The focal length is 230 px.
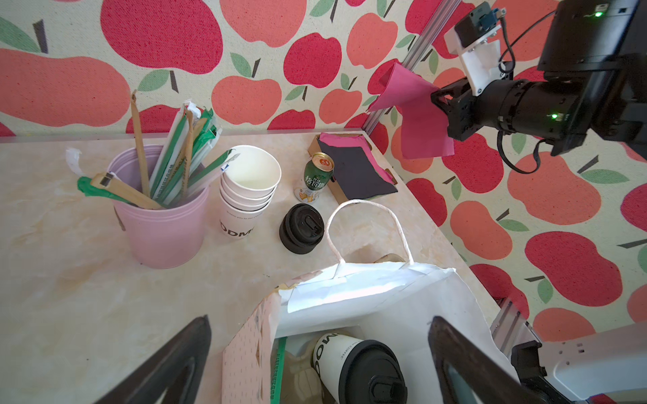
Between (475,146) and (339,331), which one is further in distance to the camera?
(475,146)

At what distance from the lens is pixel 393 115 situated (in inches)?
34.87

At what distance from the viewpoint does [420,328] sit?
283 millimetres

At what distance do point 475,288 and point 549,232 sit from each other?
0.229m

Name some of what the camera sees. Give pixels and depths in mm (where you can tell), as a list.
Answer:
- pink cup [164, 224]: 281 mm
- paper gift bag [368, 297]
- takeout coffee [352, 367]: 268 mm
- green-and-gold can [315, 179]: 499 mm

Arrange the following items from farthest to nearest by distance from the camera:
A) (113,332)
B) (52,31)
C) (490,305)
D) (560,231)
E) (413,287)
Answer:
(490,305), (560,231), (52,31), (113,332), (413,287)

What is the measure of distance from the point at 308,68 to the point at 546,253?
79.4cm

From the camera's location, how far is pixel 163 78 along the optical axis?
455 mm

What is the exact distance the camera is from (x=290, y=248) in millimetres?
469

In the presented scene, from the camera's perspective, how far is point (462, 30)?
28.6 cm

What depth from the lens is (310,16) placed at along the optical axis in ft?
1.709

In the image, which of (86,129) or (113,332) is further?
(86,129)

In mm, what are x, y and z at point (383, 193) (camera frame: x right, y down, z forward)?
(178, -10, 615)

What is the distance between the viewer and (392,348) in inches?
12.71

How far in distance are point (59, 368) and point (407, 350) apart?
1.387ft

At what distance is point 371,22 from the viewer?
0.614m

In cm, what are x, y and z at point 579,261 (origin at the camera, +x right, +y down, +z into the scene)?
(65.0, 14.9, 56.2)

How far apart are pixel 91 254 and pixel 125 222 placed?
4.88 inches
